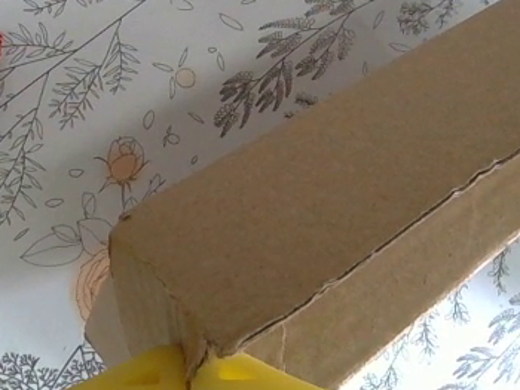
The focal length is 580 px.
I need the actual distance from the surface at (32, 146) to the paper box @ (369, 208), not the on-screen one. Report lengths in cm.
17.4 cm
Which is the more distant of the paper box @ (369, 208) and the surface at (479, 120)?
the surface at (479, 120)
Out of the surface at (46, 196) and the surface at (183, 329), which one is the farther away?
the surface at (46, 196)
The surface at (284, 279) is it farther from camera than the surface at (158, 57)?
no
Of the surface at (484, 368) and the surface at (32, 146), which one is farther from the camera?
the surface at (484, 368)
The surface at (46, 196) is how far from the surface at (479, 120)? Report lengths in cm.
17.4 cm
